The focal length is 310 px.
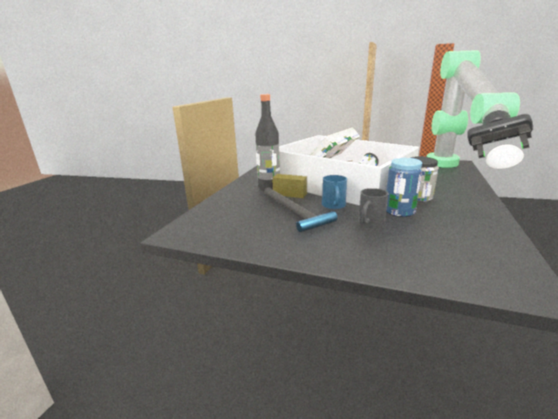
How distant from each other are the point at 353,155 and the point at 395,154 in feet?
0.530

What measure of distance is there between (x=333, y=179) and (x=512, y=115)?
0.571 metres

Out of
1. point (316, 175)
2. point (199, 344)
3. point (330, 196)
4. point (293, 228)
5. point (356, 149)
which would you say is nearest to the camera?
point (293, 228)

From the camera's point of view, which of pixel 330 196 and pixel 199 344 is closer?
pixel 330 196

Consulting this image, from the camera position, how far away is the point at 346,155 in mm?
1219

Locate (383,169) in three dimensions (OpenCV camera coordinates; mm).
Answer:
(282, -107, 850)

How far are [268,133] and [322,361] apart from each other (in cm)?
113.6

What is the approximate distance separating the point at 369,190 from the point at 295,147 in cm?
44.0

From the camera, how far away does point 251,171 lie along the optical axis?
1261mm

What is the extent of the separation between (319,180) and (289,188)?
3.76 inches

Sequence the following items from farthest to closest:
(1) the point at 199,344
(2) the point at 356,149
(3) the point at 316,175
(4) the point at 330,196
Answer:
(1) the point at 199,344 → (2) the point at 356,149 → (3) the point at 316,175 → (4) the point at 330,196

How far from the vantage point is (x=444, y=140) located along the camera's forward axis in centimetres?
121.0

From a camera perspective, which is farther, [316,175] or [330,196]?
[316,175]

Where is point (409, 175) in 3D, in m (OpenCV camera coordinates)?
(0.325, -0.084, 0.783)

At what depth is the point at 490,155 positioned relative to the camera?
33.10 inches

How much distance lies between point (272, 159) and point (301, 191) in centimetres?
14.3

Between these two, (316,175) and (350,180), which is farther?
(316,175)

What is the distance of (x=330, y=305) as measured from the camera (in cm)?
187.3

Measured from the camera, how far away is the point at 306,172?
1.003m

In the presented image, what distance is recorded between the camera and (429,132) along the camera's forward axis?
2.053 metres

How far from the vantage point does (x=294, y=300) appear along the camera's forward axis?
1926 mm

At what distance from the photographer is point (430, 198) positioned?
92.1 centimetres

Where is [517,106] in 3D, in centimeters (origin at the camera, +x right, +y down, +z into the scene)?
(70.5, -30.6, 92.9)
